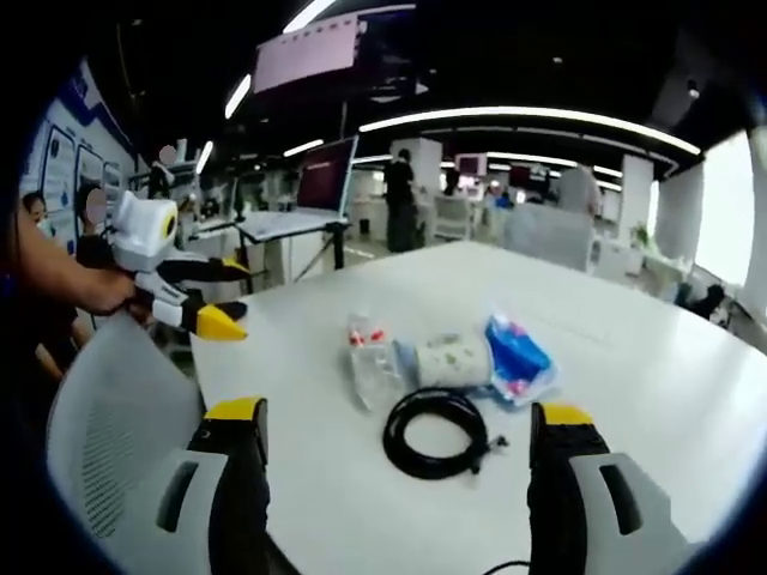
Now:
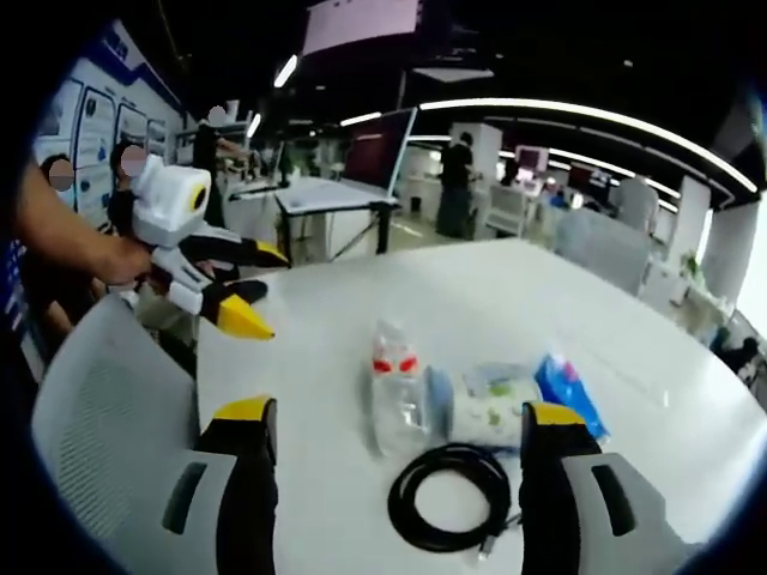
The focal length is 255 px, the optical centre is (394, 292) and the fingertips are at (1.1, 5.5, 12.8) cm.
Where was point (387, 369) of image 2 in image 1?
[360, 341]
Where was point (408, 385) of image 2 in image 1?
[379, 351]
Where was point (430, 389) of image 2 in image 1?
[399, 356]
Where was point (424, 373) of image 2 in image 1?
[392, 345]
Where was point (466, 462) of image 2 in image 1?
[441, 405]
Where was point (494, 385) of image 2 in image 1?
[447, 338]
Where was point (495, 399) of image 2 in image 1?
[448, 346]
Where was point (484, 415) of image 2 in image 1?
[443, 358]
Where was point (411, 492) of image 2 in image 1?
[400, 432]
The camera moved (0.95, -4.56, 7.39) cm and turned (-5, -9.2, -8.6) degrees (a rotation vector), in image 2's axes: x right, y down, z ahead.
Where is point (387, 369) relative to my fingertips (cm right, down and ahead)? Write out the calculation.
Match in image 1: (360, 341)
Lens distortion: small
With the camera's turn undone = (360, 341) rotated by (5, 9.2, 8.6) degrees = (396, 315)
Disparity in y = 315 - 369 = -54 px
Pixels from centre = 315 - 292 = 23 px
Depth = (focal length × move down - pixels from centre × move ahead) / disparity = (255 × (-4.56) - 23 × 7.39) / (-54) = (-1162.8 - 169.97) / (-54) = -1332.77 / (-54) = 24.7 cm
Right of the camera ≈ -0.7 cm
Down from the camera ≈ 7.7 cm
From the fingertips = (right, down, depth) - fingertips = (-0.7, 7.7, 24.7) - (1.1, 5.5, 12.8) = (-1.8, 2.2, 11.9) cm
If I closed now, would that point be between the fingertips? no
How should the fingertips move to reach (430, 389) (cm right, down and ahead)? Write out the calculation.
Match in image 1: (399, 356)
Lens distortion: too large to triangulate
Estimated depth ≈ 26.4 cm
Right of the camera ≈ 4.0 cm
Down from the camera ≈ 10.8 cm
From the fingertips = (right, down, depth) - fingertips = (4.0, 10.8, 26.4) - (1.1, 5.5, 12.8) = (2.9, 5.3, 13.6) cm
If I closed now, would that point be between the fingertips? no
